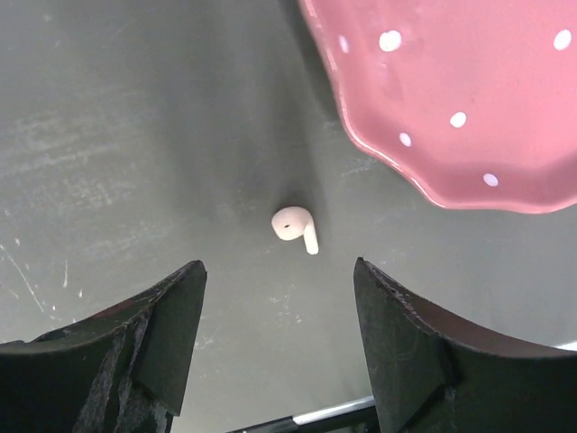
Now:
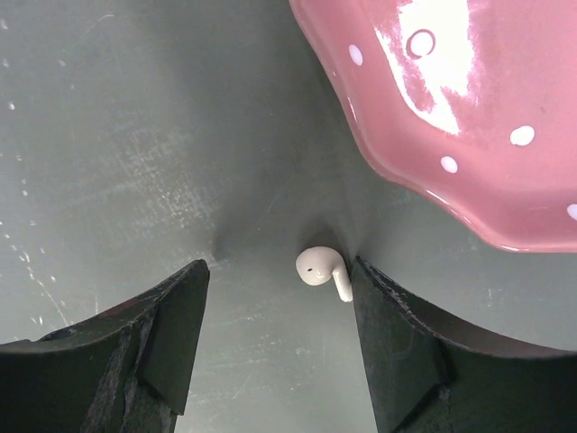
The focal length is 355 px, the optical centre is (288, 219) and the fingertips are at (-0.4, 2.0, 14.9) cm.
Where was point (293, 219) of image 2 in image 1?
[271, 182]
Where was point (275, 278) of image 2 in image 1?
[251, 235]
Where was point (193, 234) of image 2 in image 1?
[176, 195]
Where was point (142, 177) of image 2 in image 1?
[128, 140]
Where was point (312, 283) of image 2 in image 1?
[286, 238]
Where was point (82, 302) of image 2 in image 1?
[51, 263]
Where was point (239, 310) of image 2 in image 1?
[213, 267]
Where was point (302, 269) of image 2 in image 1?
[279, 226]
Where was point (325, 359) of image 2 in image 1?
[291, 305]
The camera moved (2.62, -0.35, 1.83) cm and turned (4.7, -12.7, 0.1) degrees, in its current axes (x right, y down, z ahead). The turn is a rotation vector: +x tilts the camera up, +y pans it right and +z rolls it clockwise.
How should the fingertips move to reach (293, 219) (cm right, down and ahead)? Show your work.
Same point in image 1: (271, 182)
Lens distortion: small
Without the rotation = (271, 182) rotated by (-4.7, 12.7, -0.1) degrees = (350, 211)
Disparity in x = 350 - 293 = 57 px
Pixels from centre = 350 - 288 = 62 px
Depth = (focal length * move right - pixels from centre * move ahead) / disparity = (355 * 2.62 - 62 * 1.83) / 57 = (930.1 - 113.46) / 57 = 816.64 / 57 = 14.3 cm
Right of the camera = (x - centre x) * depth / focal length = (293 - 288) * 14.3 / 355 = 0.2 cm
Down from the camera = (y - centre y) * depth / focal length = (219 - 219) * 14.3 / 355 = 0.0 cm
From the fingertips = (right, down, depth) - fingertips = (0.2, 0.0, 14.3) - (-0.4, 2.0, 14.9) = (0.6, -2.0, -0.6) cm
Between the fingers? maybe
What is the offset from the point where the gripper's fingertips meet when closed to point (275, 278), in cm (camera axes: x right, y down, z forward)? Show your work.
Same point in image 1: (251, 235)
Lens distortion: small
Without the rotation = (251, 235) rotated by (-4.7, 12.7, -0.1) degrees = (330, 265)
Disparity in x = 330 - 275 = 55 px
Pixels from centre = 330 - 288 = 42 px
Depth = (focal length * move right - pixels from centre * move ahead) / disparity = (355 * 2.62 - 42 * 1.83) / 55 = (930.1 - 76.86) / 55 = 853.24 / 55 = 15.5 cm
Right of the camera = (x - centre x) * depth / focal length = (275 - 288) * 15.5 / 355 = -0.6 cm
Down from the camera = (y - centre y) * depth / focal length = (278 - 219) * 15.5 / 355 = 2.6 cm
From the fingertips = (right, down, depth) - fingertips = (-0.6, 2.6, 15.5) - (-0.4, 2.0, 14.9) = (-0.2, 0.6, 0.6) cm
Between the fingers? yes
